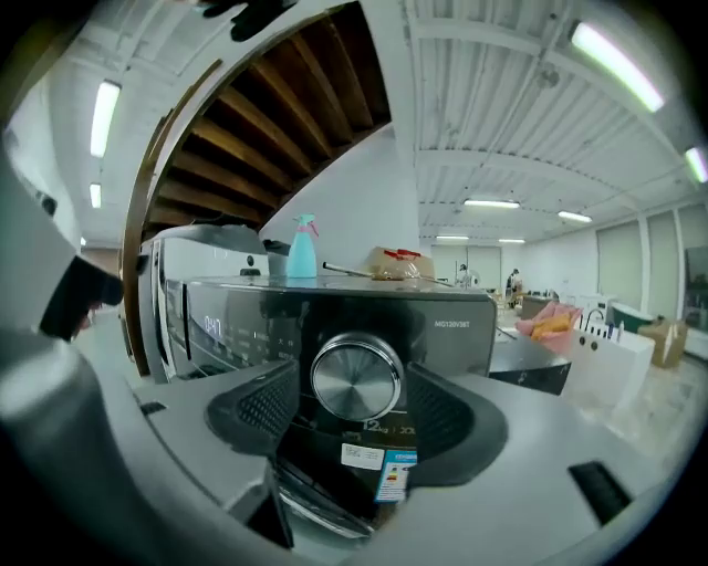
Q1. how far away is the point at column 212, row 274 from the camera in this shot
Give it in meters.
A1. roughly 0.53 metres

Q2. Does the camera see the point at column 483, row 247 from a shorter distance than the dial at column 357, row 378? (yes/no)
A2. no

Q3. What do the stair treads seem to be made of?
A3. The stair treads seem to be made of dark brown wood.

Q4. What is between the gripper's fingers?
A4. A round silver knob

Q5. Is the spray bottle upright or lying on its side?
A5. Upright

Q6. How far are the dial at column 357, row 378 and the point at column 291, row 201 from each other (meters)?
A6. roughly 2.09 metres

